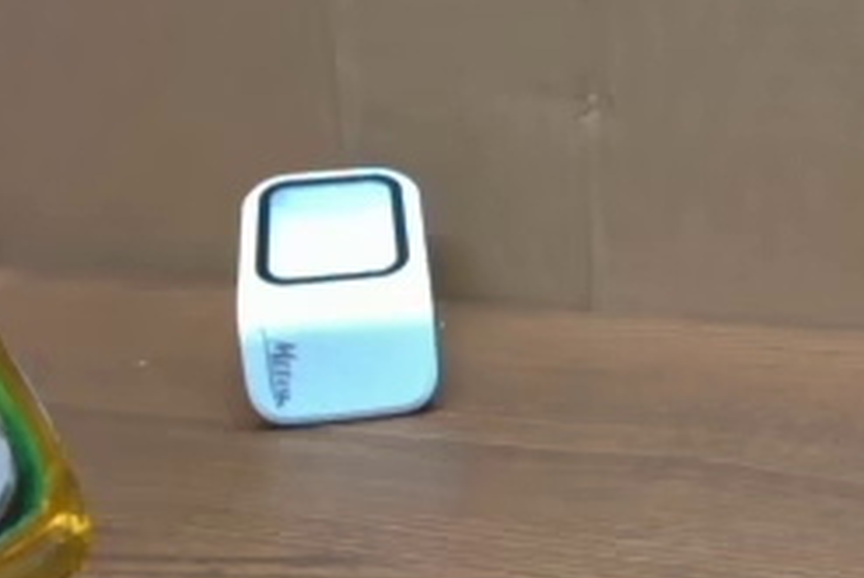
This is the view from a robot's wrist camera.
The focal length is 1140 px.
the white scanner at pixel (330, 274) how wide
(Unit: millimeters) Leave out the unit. 86
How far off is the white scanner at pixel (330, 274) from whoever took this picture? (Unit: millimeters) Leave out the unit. 533
